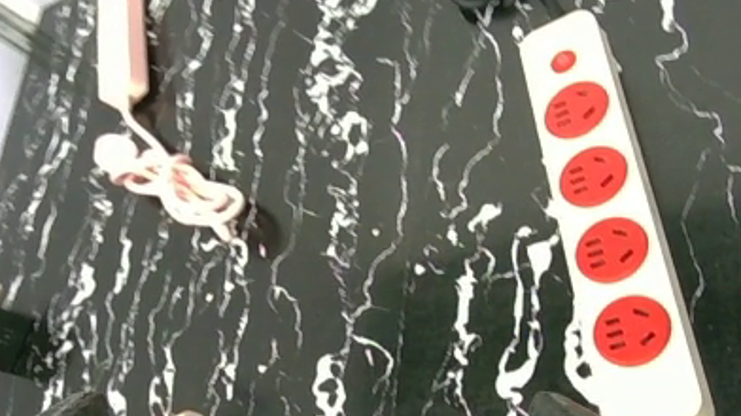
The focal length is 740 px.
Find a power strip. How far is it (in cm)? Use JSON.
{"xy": [649, 388], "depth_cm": 34.4}
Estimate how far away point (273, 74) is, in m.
0.630
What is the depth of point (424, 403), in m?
0.446
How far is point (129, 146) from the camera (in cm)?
67.0
